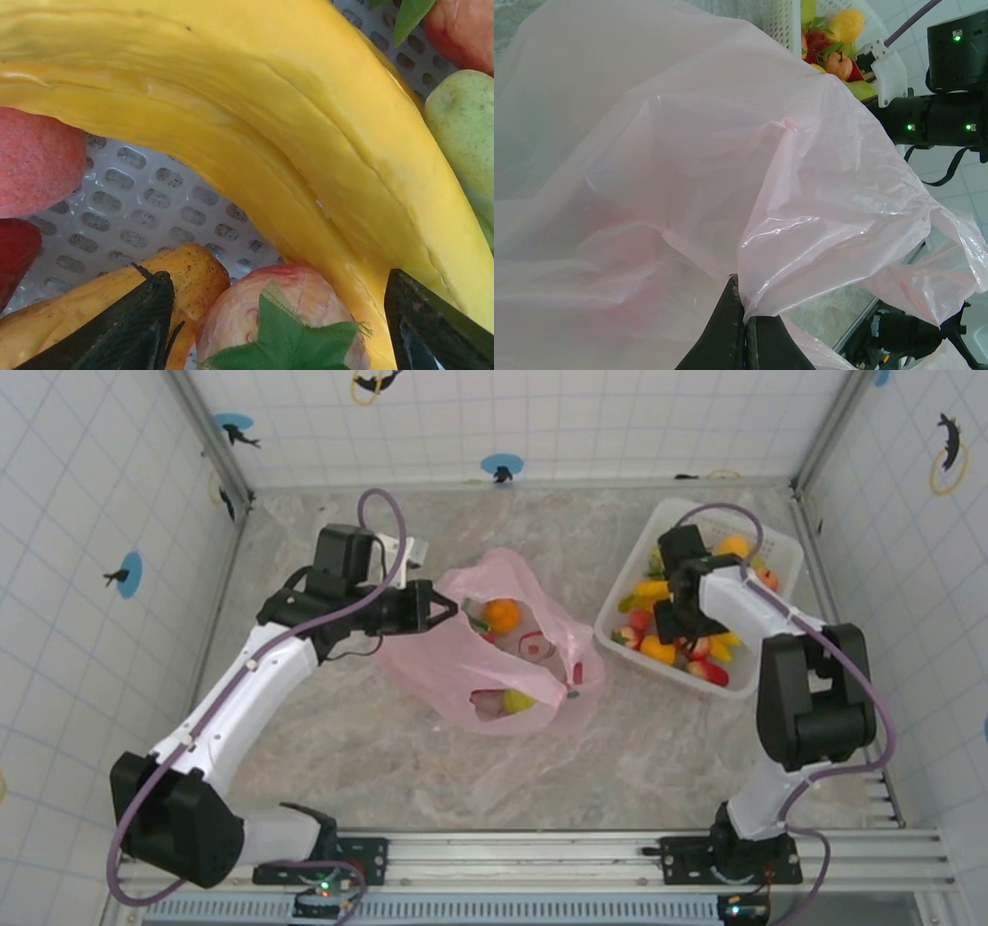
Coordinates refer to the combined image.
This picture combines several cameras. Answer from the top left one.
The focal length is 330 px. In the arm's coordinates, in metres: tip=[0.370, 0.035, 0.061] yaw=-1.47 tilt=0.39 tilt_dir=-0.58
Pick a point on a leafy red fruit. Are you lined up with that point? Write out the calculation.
Leafy red fruit: at (286, 307)
Where the gripper would land: (279, 288)
Gap right in the picture ≈ -0.002 m
Gap up in the picture ≈ 0.002 m
Picture right, in the arm's axes = (cos(yaw), sin(yaw)) = (cos(-1.47), sin(-1.47)) = (0.101, -0.995)
Picture up, in the arm's axes = (-sin(yaw), cos(yaw)) = (0.995, 0.101)
Move = gap right * picture right + gap up * picture up = -0.002 * (0.101, -0.995) + 0.002 * (0.995, 0.101) = (0.002, 0.002) m
New position = tip + move = (0.370, 0.035) + (0.002, 0.002) = (0.372, 0.037) m
Length of the move = sqrt(0.002^2 + 0.002^2) = 0.003 m
Lined up (within 0.02 m)? 0.003 < 0.02, so yes
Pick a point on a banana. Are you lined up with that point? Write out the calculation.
Banana: at (253, 135)
Where the gripper would land: (279, 288)
Gap right in the picture ≈ -0.006 m
Gap up in the picture ≈ 0.044 m
Picture right, in the arm's axes = (cos(yaw), sin(yaw)) = (cos(-1.47), sin(-1.47)) = (0.101, -0.995)
Picture up, in the arm's axes = (-sin(yaw), cos(yaw)) = (0.995, 0.101)
Move = gap right * picture right + gap up * picture up = -0.006 * (0.101, -0.995) + 0.044 * (0.995, 0.101) = (0.043, 0.010) m
New position = tip + move = (0.370, 0.035) + (0.043, 0.010) = (0.413, 0.045) m
Length of the move = sqrt(0.043^2 + 0.010^2) = 0.044 m
Lined up (within 0.02 m)? 0.044 >= 0.02, so no
